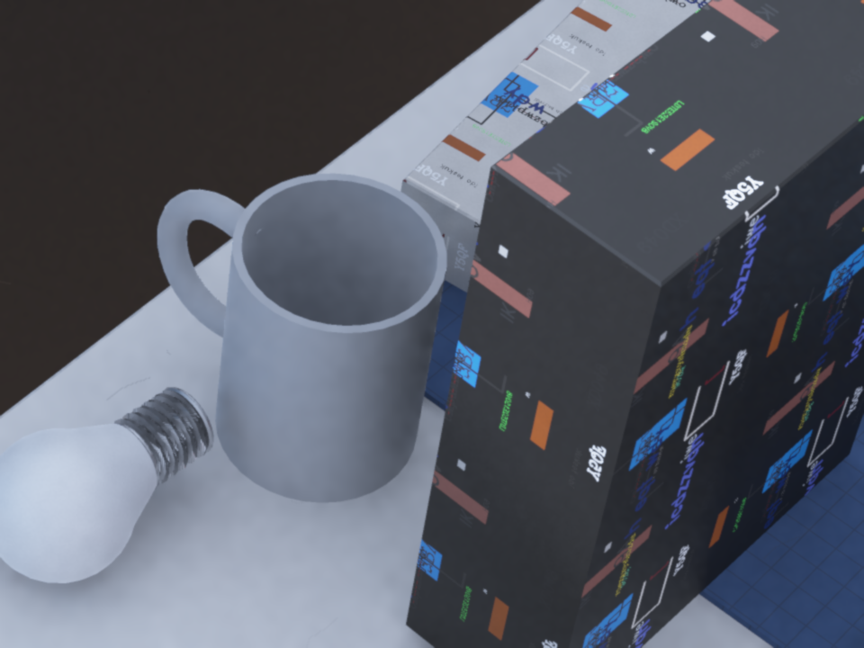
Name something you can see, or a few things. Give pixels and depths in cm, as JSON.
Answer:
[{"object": "bulb", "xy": [92, 485], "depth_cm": 96.7}]

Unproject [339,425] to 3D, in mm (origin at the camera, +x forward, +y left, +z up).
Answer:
(1001, 30, -33)

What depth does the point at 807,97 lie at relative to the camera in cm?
87.0

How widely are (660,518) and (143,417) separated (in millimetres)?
178

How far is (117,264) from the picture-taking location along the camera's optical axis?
1611mm

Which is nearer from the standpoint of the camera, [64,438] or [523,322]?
[523,322]

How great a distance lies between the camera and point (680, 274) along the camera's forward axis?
823mm

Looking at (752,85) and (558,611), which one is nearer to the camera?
(752,85)

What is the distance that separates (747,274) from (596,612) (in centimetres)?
13.2

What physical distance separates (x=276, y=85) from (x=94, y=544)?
0.700 m

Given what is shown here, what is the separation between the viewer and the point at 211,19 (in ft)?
5.065

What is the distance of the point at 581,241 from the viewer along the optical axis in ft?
2.719

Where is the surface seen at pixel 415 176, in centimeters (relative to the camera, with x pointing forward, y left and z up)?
(108.0, 0.6, 5.2)

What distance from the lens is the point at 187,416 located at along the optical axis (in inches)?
39.57

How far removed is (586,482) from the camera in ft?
2.910

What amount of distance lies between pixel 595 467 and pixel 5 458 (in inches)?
8.10

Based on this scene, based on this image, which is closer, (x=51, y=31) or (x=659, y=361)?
(x=659, y=361)

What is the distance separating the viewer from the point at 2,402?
159.5 cm
